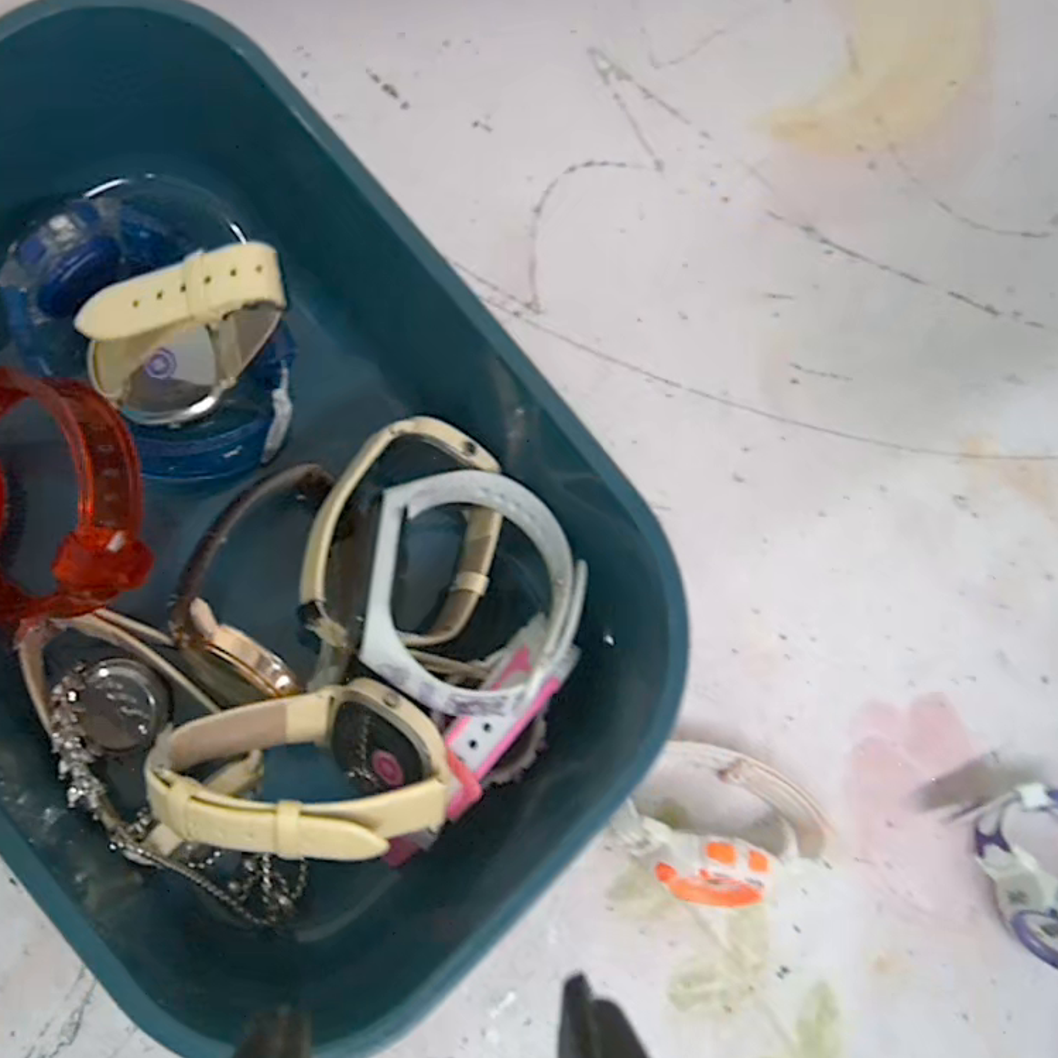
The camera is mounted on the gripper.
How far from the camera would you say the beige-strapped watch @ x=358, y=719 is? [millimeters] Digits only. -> 245
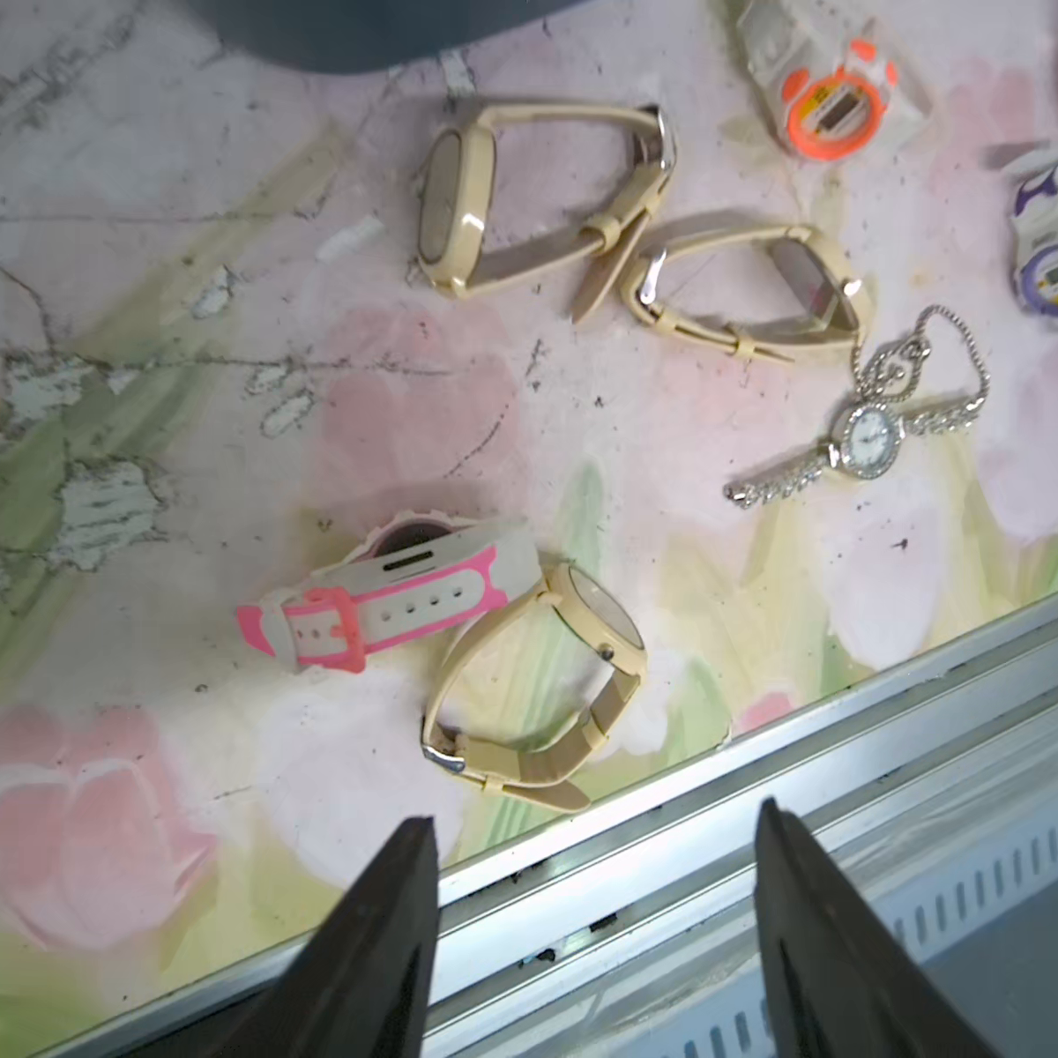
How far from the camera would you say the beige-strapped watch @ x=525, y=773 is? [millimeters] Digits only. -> 180
